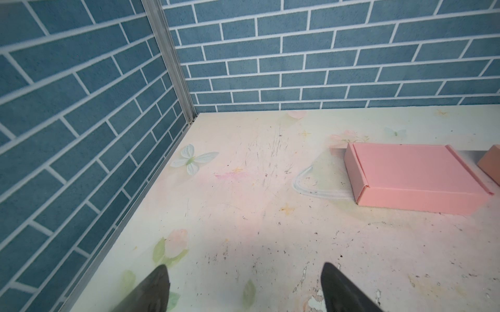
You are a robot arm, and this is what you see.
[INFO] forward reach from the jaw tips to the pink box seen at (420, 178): 0.167 m
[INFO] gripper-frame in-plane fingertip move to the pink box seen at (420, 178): right by 0.271 m, down by 0.040 m
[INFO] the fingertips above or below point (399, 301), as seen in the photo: above
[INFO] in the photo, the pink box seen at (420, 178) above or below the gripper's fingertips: above
